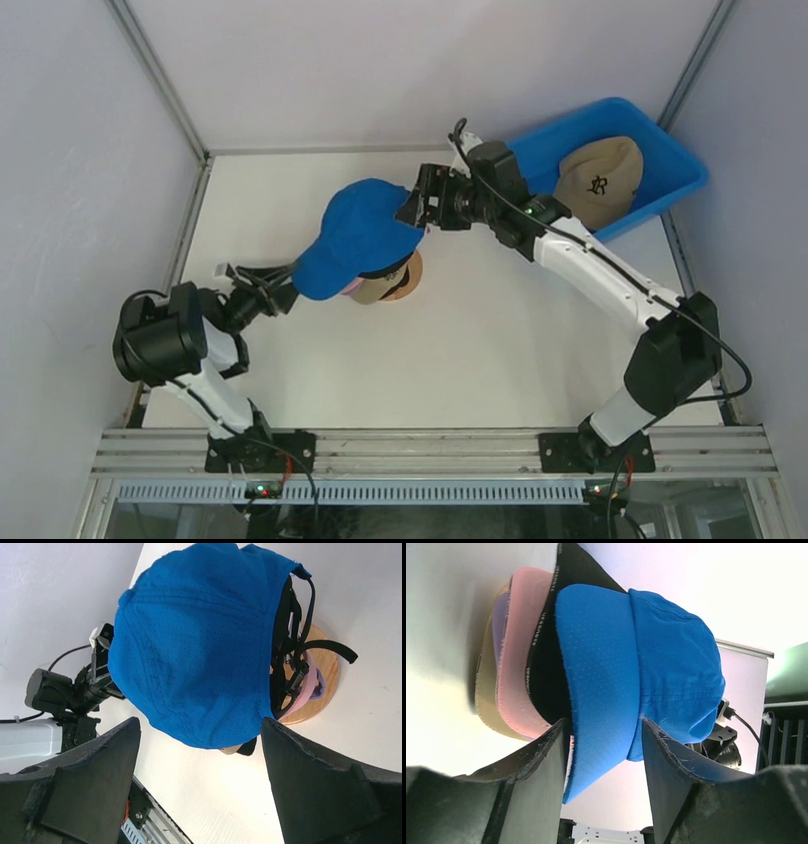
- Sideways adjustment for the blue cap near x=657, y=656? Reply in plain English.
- The off-center distance of the blue cap near x=657, y=656 from the gripper centerline is 3.7 cm to the right.
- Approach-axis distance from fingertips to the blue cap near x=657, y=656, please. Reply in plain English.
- Looking down the gripper's axis, the fingertips are behind the blue cap near x=657, y=656 by 4.9 cm.
